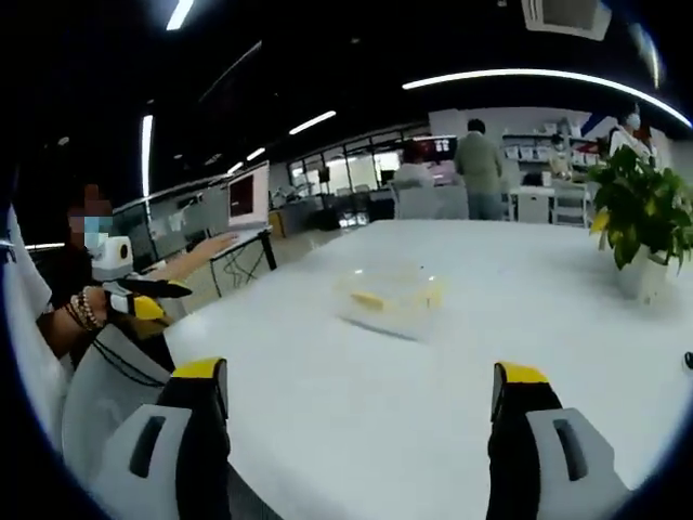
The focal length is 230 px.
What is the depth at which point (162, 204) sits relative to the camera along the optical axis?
409.9 cm

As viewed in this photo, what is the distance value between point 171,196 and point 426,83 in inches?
245.49

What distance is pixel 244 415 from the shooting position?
233 millimetres

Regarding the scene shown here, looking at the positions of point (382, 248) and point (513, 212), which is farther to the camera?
point (513, 212)

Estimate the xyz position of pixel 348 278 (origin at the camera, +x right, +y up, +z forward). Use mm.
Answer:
(-20, -42, 615)

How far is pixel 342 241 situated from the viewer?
3.364 ft

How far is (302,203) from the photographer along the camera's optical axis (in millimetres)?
5242

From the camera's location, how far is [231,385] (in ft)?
0.947

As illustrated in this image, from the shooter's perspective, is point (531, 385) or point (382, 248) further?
point (382, 248)

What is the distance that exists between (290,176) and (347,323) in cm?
610.2

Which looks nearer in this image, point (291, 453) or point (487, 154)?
point (291, 453)

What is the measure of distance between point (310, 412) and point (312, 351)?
4.87 inches

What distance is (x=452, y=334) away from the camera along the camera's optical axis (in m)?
0.333

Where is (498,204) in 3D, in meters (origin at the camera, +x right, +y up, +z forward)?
(1.567, 0.650, 2.105)

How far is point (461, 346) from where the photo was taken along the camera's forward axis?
0.303m

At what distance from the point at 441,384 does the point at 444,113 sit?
609.6 centimetres

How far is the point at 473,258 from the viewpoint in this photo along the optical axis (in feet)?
1.931

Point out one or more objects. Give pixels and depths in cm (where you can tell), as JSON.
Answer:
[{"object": "plant", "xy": [641, 217]}, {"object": "monitor", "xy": [245, 195], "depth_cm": 82.8}, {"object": "container", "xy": [392, 295], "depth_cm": 49.2}, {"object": "beaded bracelet", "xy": [86, 310]}]
